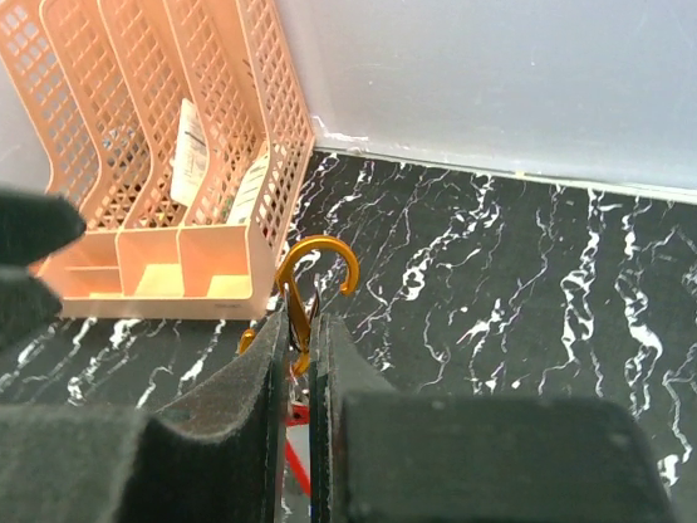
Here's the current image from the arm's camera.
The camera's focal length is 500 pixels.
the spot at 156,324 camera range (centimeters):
57
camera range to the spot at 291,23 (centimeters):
61
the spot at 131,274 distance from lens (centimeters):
57
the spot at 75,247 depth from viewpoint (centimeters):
57
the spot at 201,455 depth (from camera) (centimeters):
5
